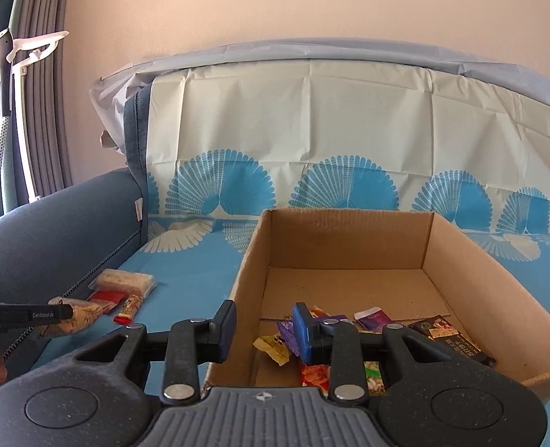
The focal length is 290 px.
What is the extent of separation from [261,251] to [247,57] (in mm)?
522

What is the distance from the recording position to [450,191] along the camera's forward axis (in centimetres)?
63.2

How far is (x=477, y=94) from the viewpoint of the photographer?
1.947 ft

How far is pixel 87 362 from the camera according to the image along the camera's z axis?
58mm

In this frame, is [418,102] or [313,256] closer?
[313,256]

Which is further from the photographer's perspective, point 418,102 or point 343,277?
point 418,102

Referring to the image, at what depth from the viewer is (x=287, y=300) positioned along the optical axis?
385 millimetres

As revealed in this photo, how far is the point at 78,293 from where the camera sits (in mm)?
394

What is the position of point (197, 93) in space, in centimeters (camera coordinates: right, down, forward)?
(-18.7, -32.0, 63.9)

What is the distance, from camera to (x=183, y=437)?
4.0 cm

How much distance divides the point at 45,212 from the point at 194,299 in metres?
0.30

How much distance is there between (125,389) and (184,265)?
19.61 inches

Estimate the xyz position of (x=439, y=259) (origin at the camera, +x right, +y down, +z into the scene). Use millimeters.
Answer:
(253, 52, 389)

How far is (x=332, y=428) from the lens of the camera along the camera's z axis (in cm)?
4.4

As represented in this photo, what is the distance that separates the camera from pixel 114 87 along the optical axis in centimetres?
67.6

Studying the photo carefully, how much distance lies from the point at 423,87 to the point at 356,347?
29.32 inches

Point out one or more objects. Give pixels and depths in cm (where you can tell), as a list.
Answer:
- cardboard box (249, 275)
- patterned sheet (190, 286): 45.9 cm

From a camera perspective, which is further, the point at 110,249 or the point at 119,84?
the point at 119,84
